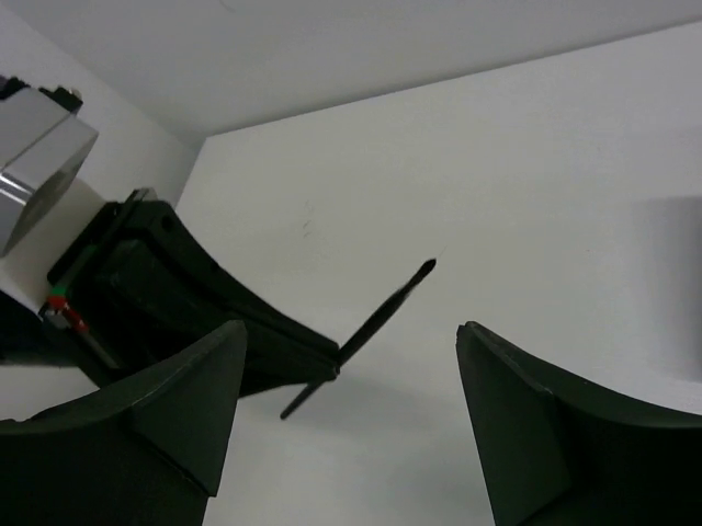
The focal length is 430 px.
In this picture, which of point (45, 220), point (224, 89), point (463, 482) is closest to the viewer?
point (45, 220)

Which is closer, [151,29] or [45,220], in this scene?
[45,220]

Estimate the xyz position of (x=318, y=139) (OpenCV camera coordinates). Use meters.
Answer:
(-0.064, -0.202, 0.678)

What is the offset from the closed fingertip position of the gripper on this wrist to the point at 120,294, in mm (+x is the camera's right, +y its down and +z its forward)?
(-89, -11, 17)

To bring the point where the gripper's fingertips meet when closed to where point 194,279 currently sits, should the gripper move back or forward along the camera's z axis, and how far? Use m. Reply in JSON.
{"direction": "forward", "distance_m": 0.047}

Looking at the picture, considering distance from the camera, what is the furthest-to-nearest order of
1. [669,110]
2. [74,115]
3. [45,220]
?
[669,110] → [45,220] → [74,115]

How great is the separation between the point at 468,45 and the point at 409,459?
47.9 cm

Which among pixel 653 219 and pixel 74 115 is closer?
pixel 74 115

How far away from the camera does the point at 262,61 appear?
2.145 ft

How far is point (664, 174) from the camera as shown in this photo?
386mm

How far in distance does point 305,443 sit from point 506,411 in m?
0.405

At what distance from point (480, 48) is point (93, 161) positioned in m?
0.706

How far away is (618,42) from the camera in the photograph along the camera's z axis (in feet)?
1.527

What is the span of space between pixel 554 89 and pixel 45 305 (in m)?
0.516

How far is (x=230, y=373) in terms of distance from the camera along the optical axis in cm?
13.0

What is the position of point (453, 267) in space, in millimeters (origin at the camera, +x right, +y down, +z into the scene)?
(100, 0, 460)

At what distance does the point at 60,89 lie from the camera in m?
0.148

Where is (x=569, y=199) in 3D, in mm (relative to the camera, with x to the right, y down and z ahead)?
(208, -67, 423)

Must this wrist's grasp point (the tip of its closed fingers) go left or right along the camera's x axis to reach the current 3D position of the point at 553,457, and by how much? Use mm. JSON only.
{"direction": "right", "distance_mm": 39}

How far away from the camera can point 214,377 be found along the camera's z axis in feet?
0.380

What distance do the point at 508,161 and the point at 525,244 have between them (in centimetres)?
10.8

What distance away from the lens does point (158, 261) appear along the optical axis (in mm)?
183

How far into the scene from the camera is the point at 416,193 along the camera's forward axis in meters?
0.528

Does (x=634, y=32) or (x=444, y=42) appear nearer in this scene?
(x=634, y=32)

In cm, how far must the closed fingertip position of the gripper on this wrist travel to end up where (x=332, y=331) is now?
36.4

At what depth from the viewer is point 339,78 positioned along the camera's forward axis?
643 mm

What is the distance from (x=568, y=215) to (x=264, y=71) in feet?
1.658
